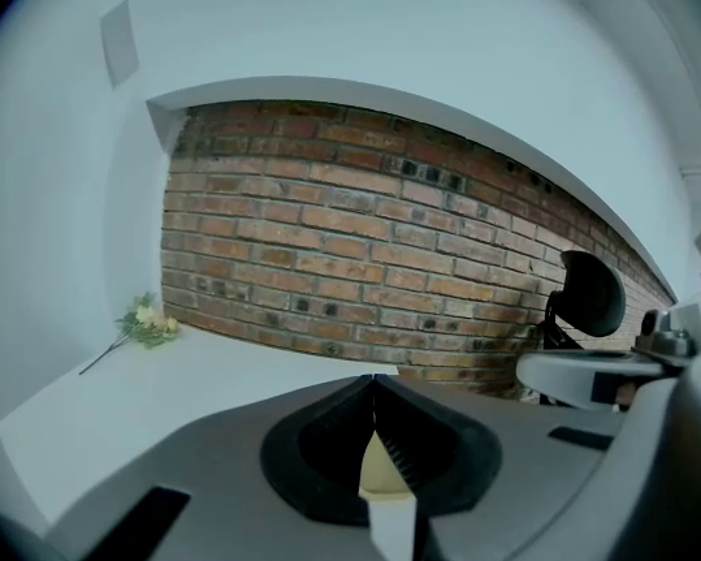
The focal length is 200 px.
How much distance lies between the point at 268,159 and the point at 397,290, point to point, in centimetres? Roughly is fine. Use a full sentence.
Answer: The vector from the point at 268,159 to the point at 397,290 has a length of 50 centimetres.
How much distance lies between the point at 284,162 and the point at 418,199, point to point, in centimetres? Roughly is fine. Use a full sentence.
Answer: The vector from the point at 284,162 to the point at 418,199 has a length of 37 centimetres.
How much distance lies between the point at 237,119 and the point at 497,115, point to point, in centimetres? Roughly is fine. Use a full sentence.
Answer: The vector from the point at 237,119 to the point at 497,115 has a length of 68 centimetres.
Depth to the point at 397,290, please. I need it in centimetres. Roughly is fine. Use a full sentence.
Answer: From the viewpoint of this photo, the point at 397,290 is 53 centimetres away.
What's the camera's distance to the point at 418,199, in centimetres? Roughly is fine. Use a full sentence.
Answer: Looking through the camera, the point at 418,199 is about 48 centimetres away.
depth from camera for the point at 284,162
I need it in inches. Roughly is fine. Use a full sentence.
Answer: From the viewpoint of this photo, the point at 284,162 is 18 inches away.
